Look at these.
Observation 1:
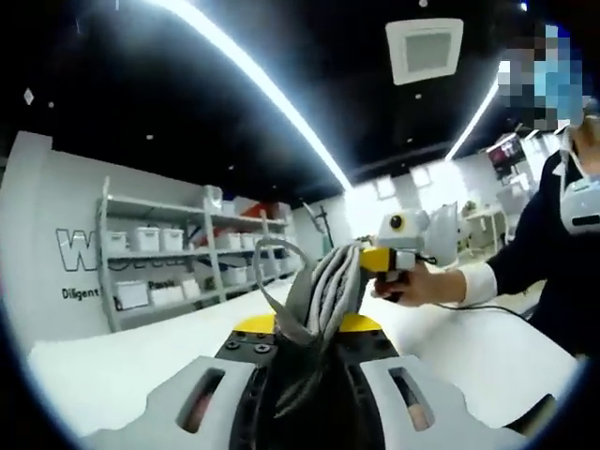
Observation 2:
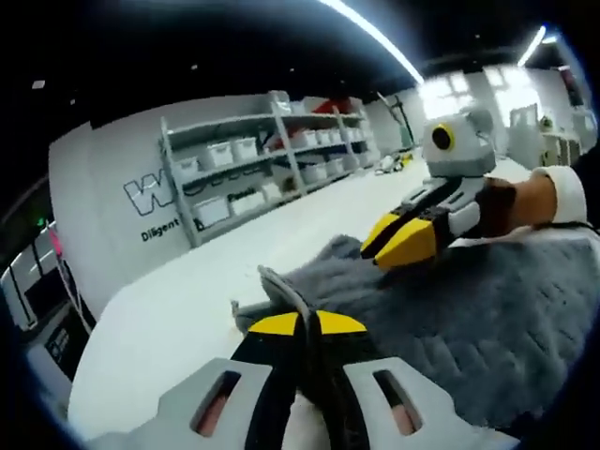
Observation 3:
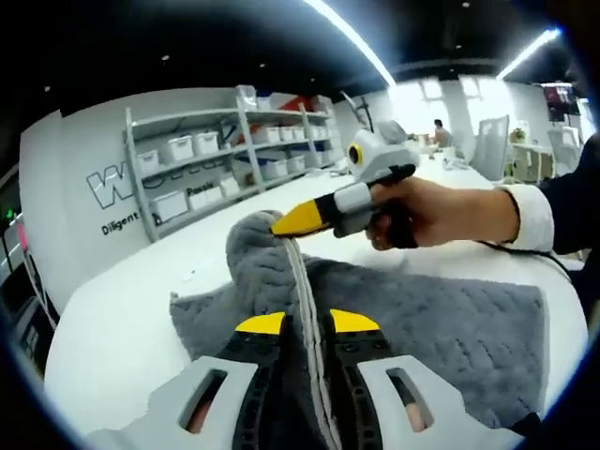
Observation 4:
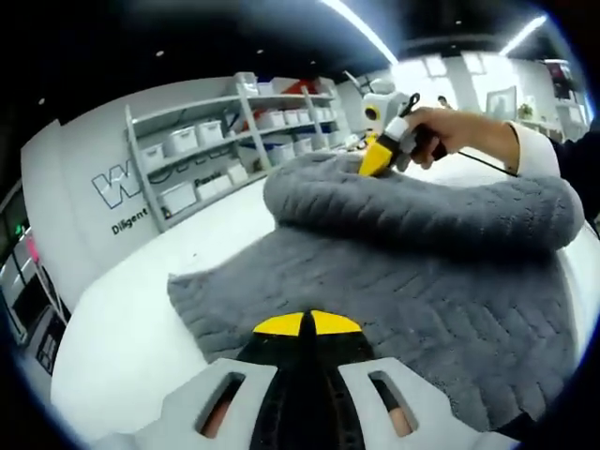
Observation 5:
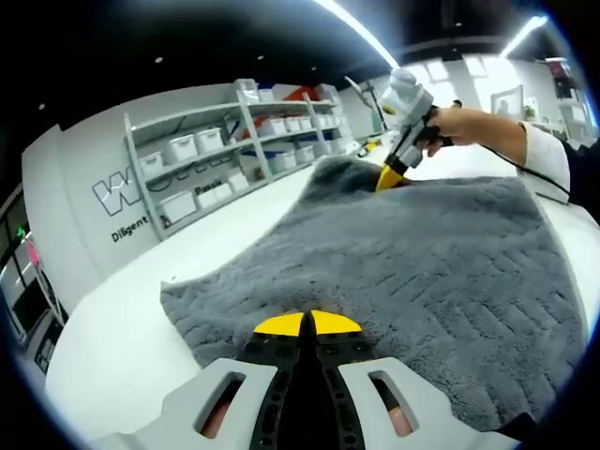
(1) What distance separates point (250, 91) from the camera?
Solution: 7.8 ft
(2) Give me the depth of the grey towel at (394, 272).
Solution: 0.4 ft
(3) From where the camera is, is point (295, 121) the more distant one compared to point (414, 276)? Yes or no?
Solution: yes
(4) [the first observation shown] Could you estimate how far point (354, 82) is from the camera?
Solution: 6.7 ft
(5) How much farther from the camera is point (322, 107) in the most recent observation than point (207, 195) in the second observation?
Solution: 5.2 ft
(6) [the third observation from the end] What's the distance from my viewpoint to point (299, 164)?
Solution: 11.8 ft
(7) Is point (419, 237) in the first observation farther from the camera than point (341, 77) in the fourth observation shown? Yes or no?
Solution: no
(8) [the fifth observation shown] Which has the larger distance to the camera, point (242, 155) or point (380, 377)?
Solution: point (242, 155)
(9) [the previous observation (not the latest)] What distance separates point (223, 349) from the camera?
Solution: 0.3 ft
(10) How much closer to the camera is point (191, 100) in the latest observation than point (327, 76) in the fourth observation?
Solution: 6.5 ft
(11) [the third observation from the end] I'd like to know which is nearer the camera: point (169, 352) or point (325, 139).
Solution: point (169, 352)
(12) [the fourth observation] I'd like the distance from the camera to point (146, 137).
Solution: 5.6 ft
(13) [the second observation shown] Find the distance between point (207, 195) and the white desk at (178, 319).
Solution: 7.9 ft
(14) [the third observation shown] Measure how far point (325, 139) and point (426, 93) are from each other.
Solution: 11.4 ft
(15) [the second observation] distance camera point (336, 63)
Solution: 9.2 ft
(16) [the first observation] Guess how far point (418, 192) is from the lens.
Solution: 17.7 ft
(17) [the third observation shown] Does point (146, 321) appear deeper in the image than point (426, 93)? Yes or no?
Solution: no
